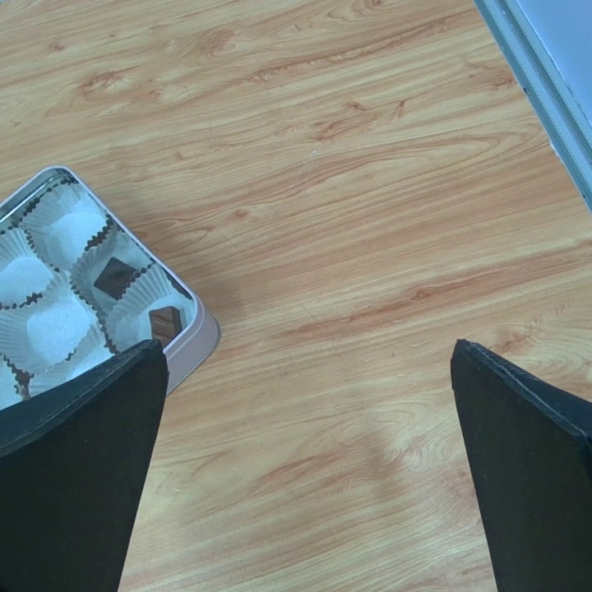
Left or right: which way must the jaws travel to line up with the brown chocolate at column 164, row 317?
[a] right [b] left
[b] left

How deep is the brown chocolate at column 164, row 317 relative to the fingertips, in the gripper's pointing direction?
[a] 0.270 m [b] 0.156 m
[b] 0.156 m

